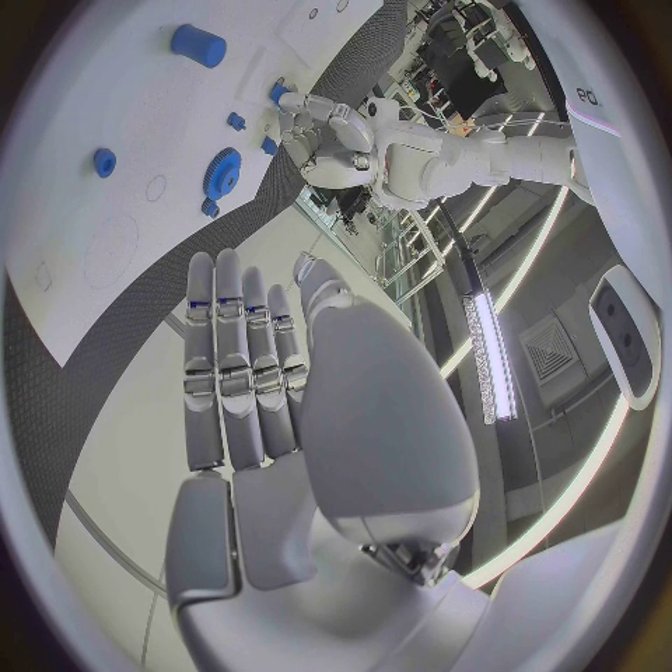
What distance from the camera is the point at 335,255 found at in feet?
4.021

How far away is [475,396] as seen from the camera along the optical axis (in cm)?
199.8

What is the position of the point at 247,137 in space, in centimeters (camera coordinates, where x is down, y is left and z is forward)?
(-21.6, 11.3, 19.0)

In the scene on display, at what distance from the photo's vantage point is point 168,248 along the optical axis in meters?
0.190

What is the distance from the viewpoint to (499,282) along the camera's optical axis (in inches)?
92.05

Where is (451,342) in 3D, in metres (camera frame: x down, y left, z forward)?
(0.078, -1.826, 2.515)

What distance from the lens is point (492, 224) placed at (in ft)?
8.380

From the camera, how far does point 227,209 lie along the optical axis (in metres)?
0.285

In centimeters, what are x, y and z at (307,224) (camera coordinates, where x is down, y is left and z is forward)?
(-60.9, 15.4, 121.1)

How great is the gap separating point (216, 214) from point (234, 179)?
47mm

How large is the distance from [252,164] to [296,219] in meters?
0.984

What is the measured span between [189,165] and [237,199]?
6.69 inches

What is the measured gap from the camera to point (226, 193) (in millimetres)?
210

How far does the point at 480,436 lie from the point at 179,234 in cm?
285.9

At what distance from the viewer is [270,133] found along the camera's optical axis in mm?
230

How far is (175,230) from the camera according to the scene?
0.183 m
